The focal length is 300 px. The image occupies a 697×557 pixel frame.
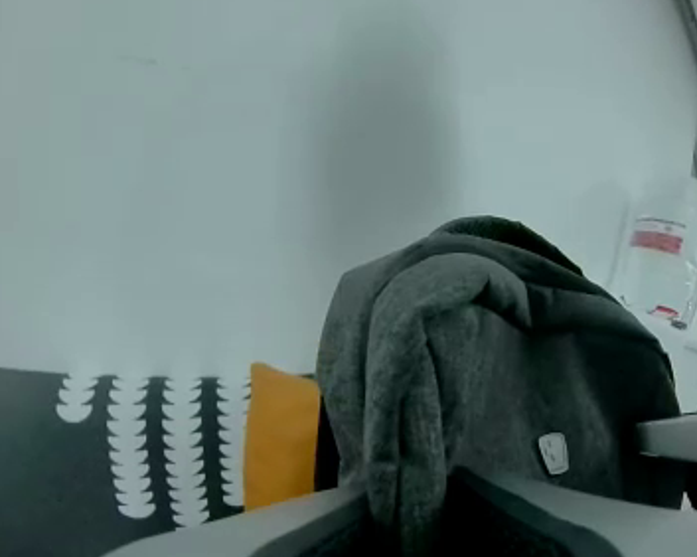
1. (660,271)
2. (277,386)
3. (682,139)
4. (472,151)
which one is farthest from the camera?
(682,139)

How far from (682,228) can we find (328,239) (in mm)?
1018

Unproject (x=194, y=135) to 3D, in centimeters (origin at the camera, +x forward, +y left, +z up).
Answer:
(33.3, 18.2, 16.5)

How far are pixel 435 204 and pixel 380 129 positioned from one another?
0.485 ft

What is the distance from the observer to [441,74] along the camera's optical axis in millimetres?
426

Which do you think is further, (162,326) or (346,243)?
(346,243)

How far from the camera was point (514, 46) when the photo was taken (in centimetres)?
46.0

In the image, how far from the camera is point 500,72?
46.2 cm

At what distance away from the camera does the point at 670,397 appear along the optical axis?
0.339ft

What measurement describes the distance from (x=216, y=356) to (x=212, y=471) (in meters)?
0.145

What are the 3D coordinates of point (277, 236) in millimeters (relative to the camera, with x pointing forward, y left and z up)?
(394, 91, 55)

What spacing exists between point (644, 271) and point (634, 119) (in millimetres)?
562

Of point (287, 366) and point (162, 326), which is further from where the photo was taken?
point (287, 366)

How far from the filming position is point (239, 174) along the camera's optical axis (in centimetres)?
36.2

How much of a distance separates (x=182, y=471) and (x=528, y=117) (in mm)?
825

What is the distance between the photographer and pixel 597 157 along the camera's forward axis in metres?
0.627

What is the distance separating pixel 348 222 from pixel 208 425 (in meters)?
0.323

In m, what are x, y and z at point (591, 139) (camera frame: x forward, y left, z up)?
(0.602, -0.620, 0.407)

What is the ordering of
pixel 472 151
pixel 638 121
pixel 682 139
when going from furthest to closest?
pixel 682 139 > pixel 638 121 > pixel 472 151

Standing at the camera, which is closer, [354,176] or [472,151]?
[354,176]

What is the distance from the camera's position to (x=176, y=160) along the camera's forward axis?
0.332m

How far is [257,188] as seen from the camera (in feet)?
1.226

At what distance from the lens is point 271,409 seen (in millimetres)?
318
